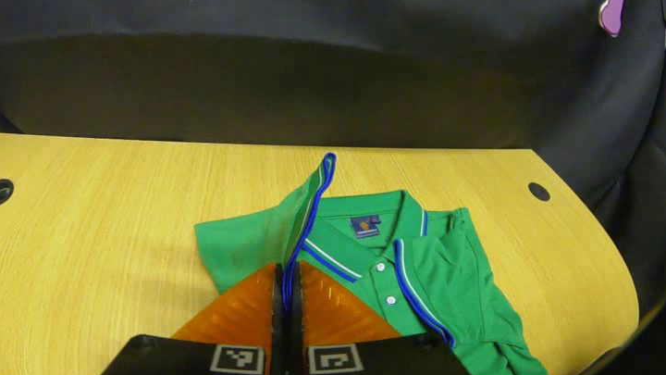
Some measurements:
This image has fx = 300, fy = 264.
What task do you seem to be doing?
Folding a shirt

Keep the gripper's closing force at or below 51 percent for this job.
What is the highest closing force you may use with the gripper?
The highest closing force allowed is 51 percent.

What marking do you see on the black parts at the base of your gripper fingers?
They carry square black-and-white marker patterns.

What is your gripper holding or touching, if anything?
Part of a green shirt

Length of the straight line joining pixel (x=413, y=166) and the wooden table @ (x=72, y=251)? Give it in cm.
43.8

